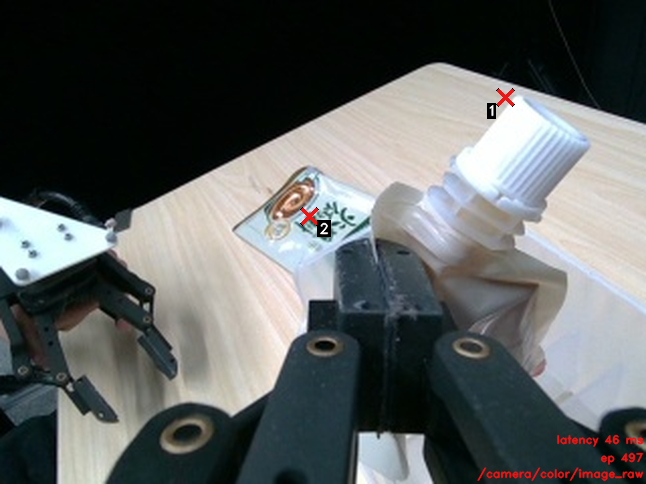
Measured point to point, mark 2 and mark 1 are 12 inches apart.
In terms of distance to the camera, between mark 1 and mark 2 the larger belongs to mark 1.
